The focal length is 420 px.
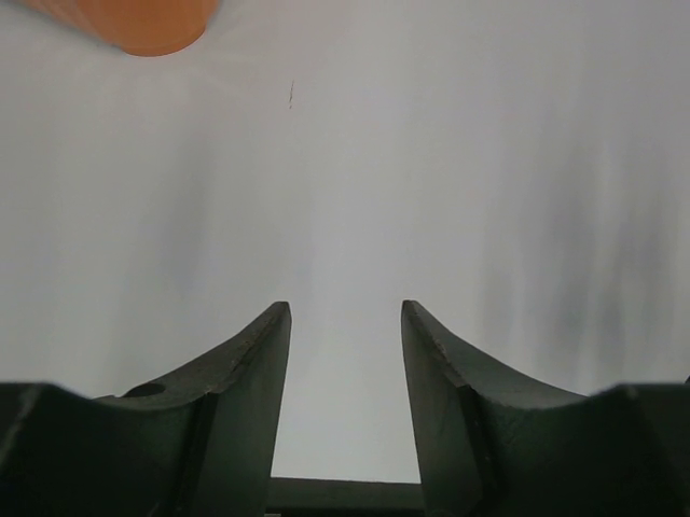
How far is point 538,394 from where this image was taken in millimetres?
69

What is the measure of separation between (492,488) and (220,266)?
299 millimetres

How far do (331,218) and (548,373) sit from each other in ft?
0.81

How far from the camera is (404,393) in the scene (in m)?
0.36

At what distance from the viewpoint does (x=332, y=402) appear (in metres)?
0.35

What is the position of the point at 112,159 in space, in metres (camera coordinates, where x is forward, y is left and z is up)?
(0.322, 0.182, 0.079)

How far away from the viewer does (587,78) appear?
411 mm

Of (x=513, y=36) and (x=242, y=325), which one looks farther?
(x=513, y=36)

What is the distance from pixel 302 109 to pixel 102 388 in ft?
0.89

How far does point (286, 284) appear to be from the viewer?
34.5 centimetres

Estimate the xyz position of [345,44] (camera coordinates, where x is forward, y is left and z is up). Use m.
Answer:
(0.363, 0.003, 0.189)

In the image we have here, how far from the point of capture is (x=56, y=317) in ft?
1.02

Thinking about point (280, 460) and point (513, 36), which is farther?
point (513, 36)

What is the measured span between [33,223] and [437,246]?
0.32 m

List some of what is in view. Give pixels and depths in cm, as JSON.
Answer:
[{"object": "tub", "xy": [129, 27], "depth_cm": 28.9}]

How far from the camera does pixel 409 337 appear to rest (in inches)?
5.26

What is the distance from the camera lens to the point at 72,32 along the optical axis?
320 millimetres

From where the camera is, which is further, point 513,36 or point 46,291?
point 513,36
